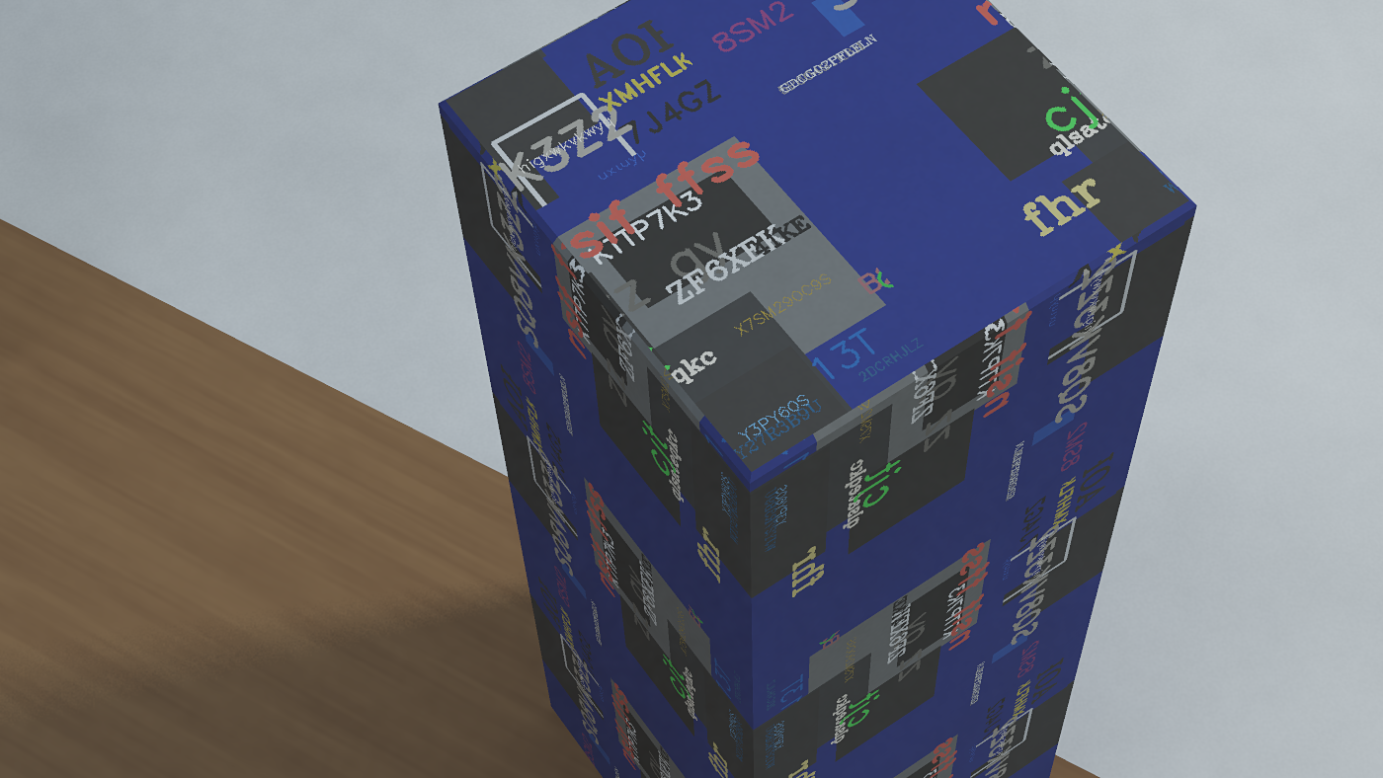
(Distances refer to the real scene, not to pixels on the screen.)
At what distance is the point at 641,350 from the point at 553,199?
0.084ft

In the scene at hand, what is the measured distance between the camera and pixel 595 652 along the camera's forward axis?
0.415m

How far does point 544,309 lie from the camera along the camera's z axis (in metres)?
0.324

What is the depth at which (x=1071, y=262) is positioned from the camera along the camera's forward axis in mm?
299

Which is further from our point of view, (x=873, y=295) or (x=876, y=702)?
(x=876, y=702)

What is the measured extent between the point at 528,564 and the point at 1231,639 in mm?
154

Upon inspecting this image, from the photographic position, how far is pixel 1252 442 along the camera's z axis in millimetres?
512

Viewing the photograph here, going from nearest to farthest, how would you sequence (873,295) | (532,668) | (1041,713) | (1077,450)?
1. (873,295)
2. (1077,450)
3. (1041,713)
4. (532,668)

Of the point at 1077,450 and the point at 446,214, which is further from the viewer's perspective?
the point at 446,214

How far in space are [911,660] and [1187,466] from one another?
163 mm

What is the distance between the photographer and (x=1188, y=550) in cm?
49.8

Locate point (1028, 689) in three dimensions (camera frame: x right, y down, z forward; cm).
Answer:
(5.9, 5.2, 41.3)

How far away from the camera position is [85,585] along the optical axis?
50.0 centimetres

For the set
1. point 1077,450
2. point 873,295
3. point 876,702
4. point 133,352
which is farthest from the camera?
point 133,352

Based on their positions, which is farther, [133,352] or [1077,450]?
[133,352]

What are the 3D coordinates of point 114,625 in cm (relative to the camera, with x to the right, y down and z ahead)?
(-12.0, 4.9, 49.4)

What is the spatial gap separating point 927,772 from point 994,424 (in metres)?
0.115

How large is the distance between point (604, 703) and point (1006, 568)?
10.0 cm

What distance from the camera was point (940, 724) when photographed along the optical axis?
39.8 cm

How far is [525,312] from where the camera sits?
334mm

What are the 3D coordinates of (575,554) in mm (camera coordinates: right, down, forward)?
(-19, 27, 388)

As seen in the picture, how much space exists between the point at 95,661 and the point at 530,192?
22.5cm

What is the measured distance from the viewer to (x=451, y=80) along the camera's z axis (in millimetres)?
571
